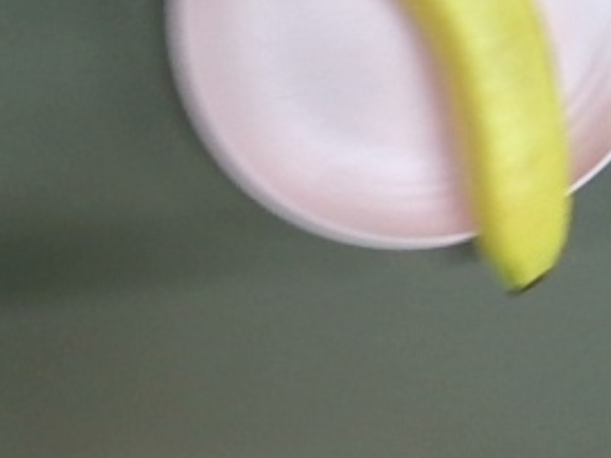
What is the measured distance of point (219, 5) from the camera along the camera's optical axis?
0.362 m

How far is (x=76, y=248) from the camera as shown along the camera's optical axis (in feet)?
1.322

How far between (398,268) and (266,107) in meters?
0.101

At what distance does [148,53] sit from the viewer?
37.4cm

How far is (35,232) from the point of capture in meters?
0.398

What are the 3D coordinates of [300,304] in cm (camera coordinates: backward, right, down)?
(-42.4, -0.3, 3.7)

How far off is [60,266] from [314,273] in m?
0.120

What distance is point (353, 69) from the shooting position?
381 mm

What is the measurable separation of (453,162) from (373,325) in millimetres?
88

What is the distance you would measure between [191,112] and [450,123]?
11.0 cm

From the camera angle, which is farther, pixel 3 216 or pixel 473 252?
pixel 473 252

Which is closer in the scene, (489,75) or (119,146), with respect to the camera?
(489,75)

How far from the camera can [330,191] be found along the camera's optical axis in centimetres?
39.2

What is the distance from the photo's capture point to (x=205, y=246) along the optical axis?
40.8 cm

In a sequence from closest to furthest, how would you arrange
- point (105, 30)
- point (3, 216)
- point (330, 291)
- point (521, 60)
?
1. point (521, 60)
2. point (105, 30)
3. point (3, 216)
4. point (330, 291)

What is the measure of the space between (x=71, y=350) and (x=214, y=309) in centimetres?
7.5

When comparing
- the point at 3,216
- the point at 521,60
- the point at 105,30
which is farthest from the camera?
the point at 3,216

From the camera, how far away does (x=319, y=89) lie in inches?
15.05

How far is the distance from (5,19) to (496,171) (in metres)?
0.209

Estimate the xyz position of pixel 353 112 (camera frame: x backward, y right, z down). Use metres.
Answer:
(-0.387, 0.019, -0.049)

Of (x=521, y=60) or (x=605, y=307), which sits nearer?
(x=521, y=60)

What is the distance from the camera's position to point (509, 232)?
364 mm

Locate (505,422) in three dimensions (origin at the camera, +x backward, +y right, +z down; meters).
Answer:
(-0.458, 0.099, 0.098)
